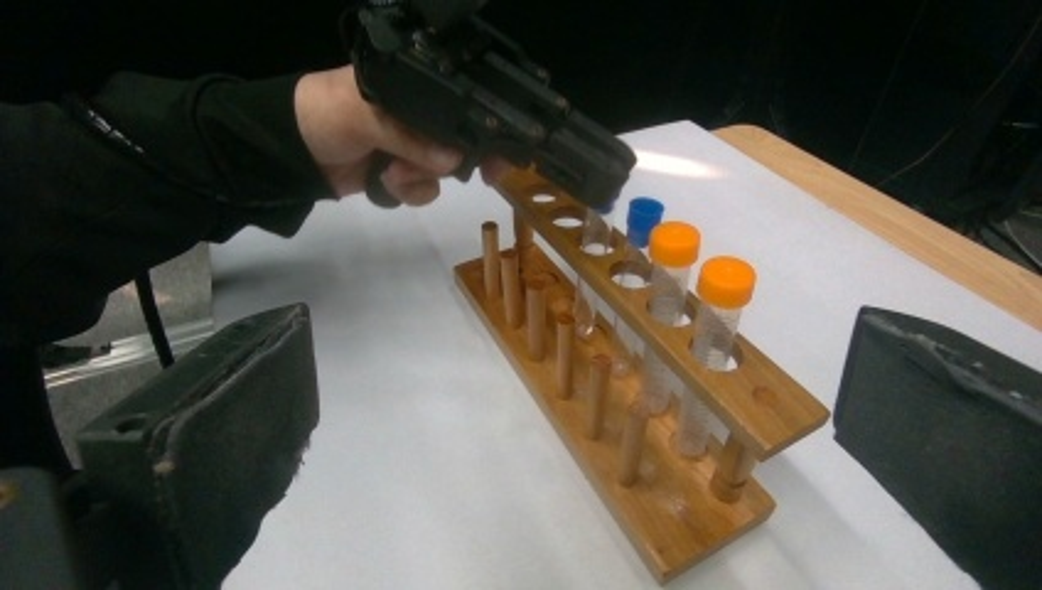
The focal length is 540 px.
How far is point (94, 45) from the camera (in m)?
0.787
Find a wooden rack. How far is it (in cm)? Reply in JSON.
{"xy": [684, 505], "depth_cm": 25.1}
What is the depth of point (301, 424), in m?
0.083
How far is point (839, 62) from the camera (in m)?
1.310
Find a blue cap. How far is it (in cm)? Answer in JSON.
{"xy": [645, 207], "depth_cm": 24.9}
